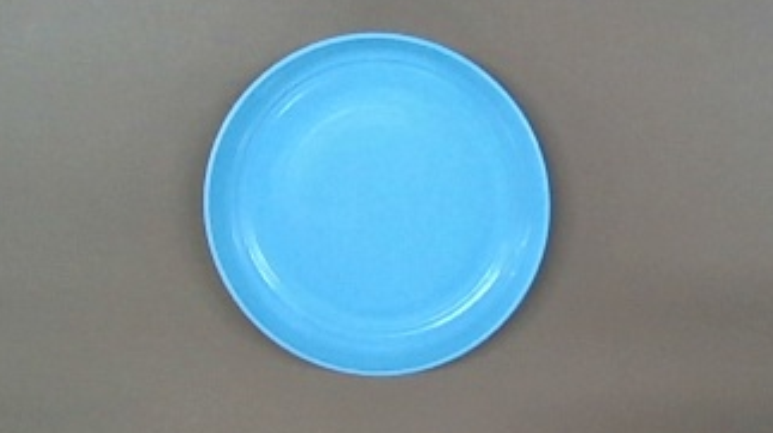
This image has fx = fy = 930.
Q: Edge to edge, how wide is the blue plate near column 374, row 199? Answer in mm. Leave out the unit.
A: 201
